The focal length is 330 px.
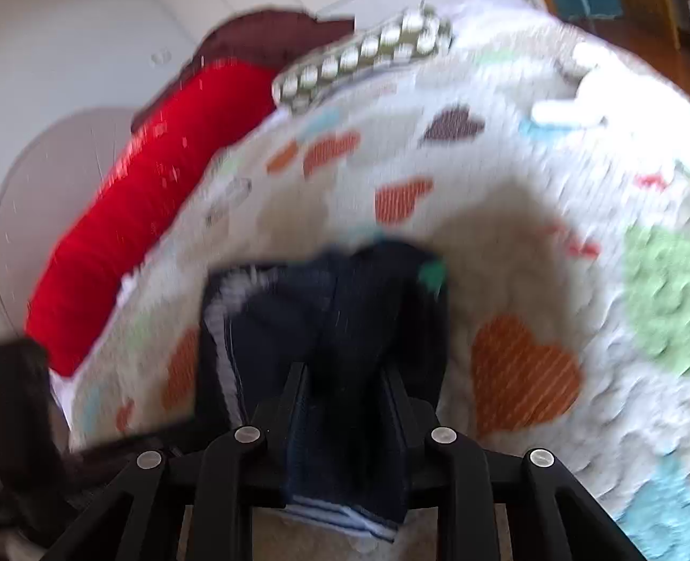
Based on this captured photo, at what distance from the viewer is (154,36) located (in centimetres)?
147.9

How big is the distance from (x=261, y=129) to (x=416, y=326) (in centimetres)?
71.5

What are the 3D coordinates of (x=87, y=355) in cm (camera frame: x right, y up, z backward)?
(-50.7, -14.6, -48.9)

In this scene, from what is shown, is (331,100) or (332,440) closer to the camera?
(332,440)

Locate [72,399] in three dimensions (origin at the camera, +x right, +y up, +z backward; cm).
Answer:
(-44.2, -19.1, -36.9)

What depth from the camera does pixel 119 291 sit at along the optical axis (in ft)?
1.84

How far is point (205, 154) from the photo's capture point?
692 mm

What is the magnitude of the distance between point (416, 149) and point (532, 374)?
24.3 centimetres

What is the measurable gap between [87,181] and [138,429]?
155.0 centimetres

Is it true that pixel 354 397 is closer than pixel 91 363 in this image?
Yes

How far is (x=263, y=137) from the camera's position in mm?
644

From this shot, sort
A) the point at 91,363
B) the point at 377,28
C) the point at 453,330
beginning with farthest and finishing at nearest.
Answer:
the point at 377,28 → the point at 91,363 → the point at 453,330

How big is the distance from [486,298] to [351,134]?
31.5cm

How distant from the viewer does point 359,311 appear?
0.14m

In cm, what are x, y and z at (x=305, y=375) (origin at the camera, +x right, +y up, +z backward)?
(-1.3, -3.2, -10.8)

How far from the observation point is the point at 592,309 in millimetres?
126

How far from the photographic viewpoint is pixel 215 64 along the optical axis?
0.72 metres

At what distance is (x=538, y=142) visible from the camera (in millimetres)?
210

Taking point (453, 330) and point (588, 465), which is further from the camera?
point (453, 330)

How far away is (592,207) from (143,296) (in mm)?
557

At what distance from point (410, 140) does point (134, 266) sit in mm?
597

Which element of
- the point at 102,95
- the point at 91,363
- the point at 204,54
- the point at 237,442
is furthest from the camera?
the point at 102,95

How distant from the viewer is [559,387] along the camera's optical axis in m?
0.12
